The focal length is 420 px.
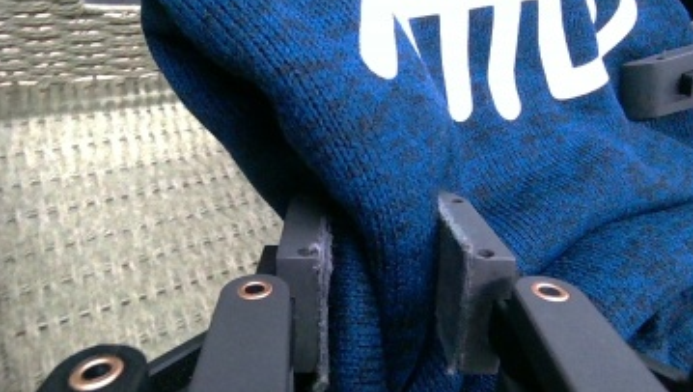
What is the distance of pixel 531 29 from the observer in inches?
5.96

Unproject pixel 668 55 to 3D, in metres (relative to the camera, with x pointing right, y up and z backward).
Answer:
(0.124, 0.054, -0.162)

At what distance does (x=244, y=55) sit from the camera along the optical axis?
0.254 feet

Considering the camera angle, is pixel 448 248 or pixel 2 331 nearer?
pixel 448 248

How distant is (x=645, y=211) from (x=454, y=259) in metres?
0.11

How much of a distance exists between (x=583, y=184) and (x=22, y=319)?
285mm

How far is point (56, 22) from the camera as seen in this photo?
289mm

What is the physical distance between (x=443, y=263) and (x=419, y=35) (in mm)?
67

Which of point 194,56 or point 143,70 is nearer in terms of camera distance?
point 194,56

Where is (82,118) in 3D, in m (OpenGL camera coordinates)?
(-0.203, 0.059, -0.316)

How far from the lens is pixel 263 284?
7.1 cm

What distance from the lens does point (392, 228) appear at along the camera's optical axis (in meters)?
0.09

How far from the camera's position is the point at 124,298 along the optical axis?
25.4cm

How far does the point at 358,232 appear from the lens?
0.09m

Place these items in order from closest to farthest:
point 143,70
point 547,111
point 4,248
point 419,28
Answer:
1. point 419,28
2. point 547,111
3. point 4,248
4. point 143,70

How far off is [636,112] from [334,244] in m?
0.15

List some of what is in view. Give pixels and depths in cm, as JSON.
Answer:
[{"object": "basket", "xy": [76, 226], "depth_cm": 26.9}, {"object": "knit", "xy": [510, 159], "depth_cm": 13.2}]

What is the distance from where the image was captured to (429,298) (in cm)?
9.3
